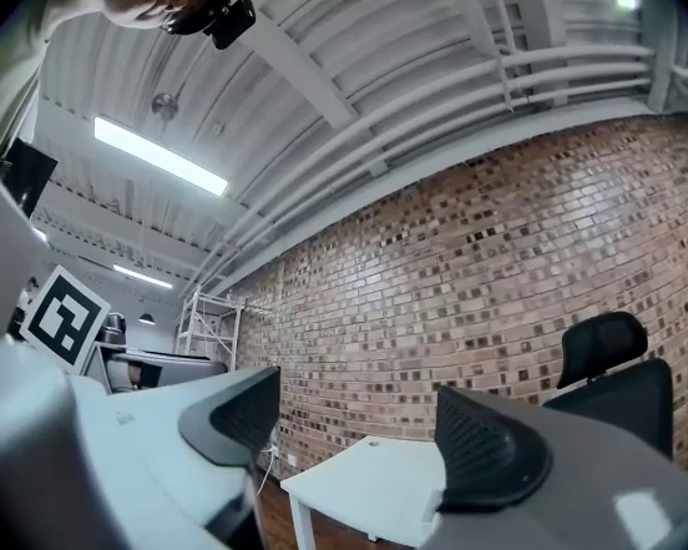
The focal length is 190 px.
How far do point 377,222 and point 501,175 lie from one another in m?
0.872

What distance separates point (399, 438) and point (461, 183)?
1.499 metres

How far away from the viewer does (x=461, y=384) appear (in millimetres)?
674

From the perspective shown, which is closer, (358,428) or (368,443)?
(368,443)

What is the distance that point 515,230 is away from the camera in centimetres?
71.8

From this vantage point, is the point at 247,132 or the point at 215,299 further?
the point at 215,299

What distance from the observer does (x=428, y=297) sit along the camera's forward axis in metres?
0.919

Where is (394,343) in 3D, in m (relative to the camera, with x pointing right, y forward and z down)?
(0.270, 0.949, 0.370)

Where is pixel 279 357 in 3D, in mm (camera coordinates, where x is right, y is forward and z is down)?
(-563, 1511, 708)

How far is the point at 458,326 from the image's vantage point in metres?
0.777

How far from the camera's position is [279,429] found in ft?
4.084

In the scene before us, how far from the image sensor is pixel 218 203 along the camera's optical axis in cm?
185.4

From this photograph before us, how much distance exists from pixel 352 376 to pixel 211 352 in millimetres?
2845

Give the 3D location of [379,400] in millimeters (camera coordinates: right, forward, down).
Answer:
(185, 883, 682)

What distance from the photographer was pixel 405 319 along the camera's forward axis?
956mm

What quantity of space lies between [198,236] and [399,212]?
9.832 feet

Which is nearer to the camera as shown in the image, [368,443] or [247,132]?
[368,443]

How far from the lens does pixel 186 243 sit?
8.760 ft

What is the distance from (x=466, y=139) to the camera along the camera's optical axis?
40.75 inches

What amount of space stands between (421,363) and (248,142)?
213.2cm

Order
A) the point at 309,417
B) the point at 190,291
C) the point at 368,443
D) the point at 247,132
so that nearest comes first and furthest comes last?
1. the point at 368,443
2. the point at 309,417
3. the point at 247,132
4. the point at 190,291

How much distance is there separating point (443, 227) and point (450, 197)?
0.722 ft

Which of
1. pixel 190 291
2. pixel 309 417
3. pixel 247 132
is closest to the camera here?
pixel 309 417
